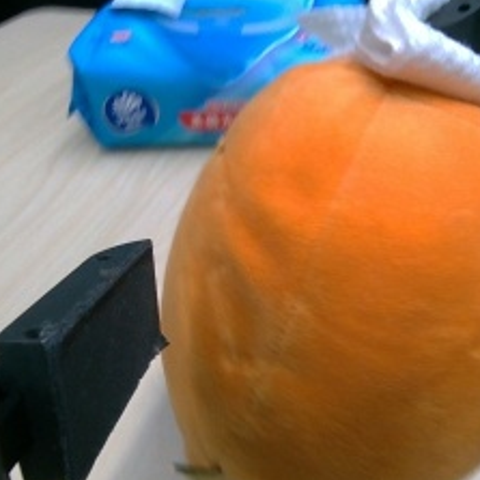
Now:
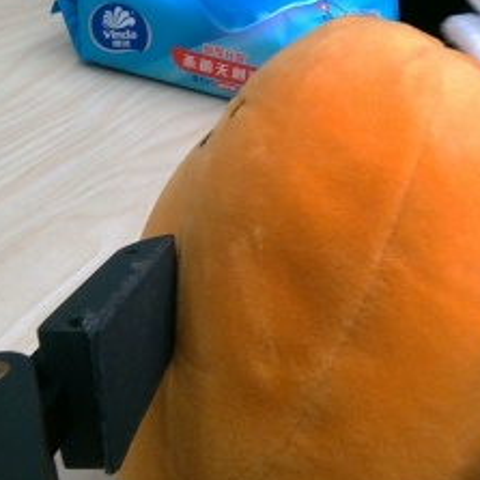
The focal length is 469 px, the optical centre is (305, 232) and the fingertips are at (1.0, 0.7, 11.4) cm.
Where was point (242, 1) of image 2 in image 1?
[229, 55]
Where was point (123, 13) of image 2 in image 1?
[130, 96]
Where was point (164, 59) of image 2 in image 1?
[174, 125]
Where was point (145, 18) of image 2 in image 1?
[150, 94]
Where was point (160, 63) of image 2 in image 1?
[172, 130]
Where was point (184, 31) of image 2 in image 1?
[185, 96]
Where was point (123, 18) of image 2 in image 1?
[131, 101]
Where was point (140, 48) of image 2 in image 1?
[152, 122]
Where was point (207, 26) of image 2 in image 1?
[204, 87]
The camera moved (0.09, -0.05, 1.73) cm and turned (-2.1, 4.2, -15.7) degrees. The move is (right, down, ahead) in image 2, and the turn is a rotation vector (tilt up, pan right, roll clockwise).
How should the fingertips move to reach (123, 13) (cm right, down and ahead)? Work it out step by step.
In image 1: (130, 96)
Lens distortion: small
With the camera's turn undone = (130, 96) rotated by (2.1, -4.2, 15.7) degrees = (136, 24)
Shift in x = 136 - 123 = 13 px
Pixels from centre = 136 - 305 = -169 px
Depth = (focal length · move right - pixels from centre · move ahead) / shift = (469 · 0.09 - (-169) · 1.73) / 13 = (42.21 - (-292.37)) / 13 = 334.58 / 13 = 25.7 cm
Right of the camera ≈ -10.1 cm
Down from the camera ≈ -12.1 cm
From the fingertips = (right, down, depth) - fingertips = (-10.1, -12.1, 25.7) - (1.0, 0.7, 11.4) = (-11.1, -12.8, 14.3) cm
Between the fingers? no
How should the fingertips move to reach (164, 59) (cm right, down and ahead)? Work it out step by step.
In image 1: (174, 125)
Lens distortion: small
With the camera's turn undone = (174, 125) rotated by (2.1, -4.2, 15.7) degrees = (173, 67)
Shift in x = 173 - 164 = 9 px, too small to triangulate
Depth ≈ 27.6 cm
Right of the camera ≈ -8.4 cm
Down from the camera ≈ -10.3 cm
From the fingertips = (right, down, depth) - fingertips = (-8.4, -10.3, 27.6) - (1.0, 0.7, 11.4) = (-9.4, -11.0, 16.2) cm
Between the fingers? no
